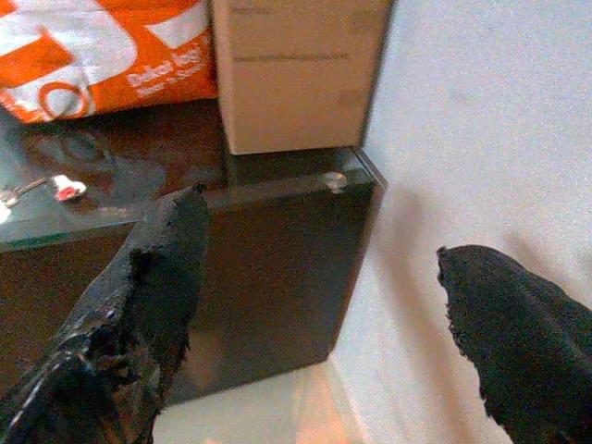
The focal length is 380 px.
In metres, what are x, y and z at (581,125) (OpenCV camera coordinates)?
(0.173, -0.055, 0.227)

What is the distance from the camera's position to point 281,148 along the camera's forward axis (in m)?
0.47

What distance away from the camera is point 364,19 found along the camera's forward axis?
378mm

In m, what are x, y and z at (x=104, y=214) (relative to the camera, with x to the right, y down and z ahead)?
(-0.195, -0.003, 0.383)

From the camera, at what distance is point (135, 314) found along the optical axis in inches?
2.42

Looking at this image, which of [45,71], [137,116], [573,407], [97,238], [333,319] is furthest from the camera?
[333,319]

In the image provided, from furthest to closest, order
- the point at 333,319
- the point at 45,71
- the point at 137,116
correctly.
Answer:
the point at 333,319, the point at 137,116, the point at 45,71

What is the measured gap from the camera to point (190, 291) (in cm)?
7.7

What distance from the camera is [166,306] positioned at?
0.07 meters

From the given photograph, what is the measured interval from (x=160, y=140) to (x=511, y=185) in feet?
1.29

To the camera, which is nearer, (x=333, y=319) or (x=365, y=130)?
(x=365, y=130)

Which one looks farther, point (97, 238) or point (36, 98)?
point (36, 98)

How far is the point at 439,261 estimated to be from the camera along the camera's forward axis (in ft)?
0.34

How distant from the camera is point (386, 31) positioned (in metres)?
0.40

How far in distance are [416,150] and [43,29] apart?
42.5 centimetres

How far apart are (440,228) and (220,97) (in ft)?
1.05

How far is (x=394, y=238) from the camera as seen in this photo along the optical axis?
46.8 centimetres

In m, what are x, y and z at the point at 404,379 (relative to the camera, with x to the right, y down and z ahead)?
(0.152, 0.226, 0.520)

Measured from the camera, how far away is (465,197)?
1.089 feet

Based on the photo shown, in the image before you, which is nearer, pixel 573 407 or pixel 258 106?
pixel 573 407

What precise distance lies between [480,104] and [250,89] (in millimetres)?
226

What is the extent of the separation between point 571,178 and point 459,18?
159 millimetres

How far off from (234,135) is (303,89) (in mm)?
96
